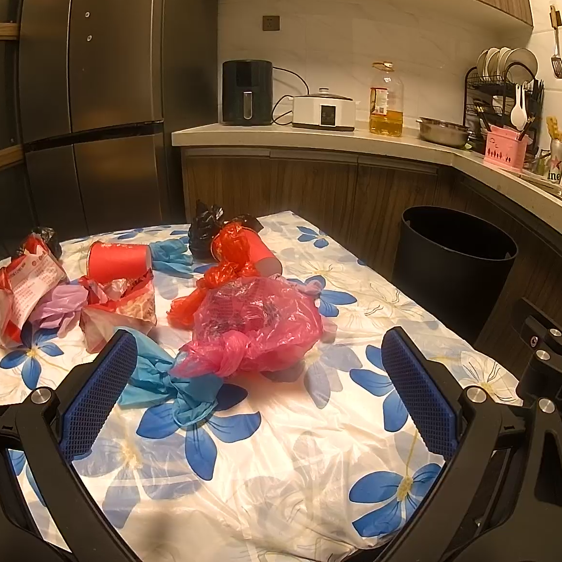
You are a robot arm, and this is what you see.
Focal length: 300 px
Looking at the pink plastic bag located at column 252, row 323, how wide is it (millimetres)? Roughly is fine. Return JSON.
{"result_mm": 108}
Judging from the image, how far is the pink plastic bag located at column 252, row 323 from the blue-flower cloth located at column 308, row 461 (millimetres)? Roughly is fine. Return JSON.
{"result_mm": 128}
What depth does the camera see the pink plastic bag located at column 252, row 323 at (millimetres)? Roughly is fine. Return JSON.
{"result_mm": 247}
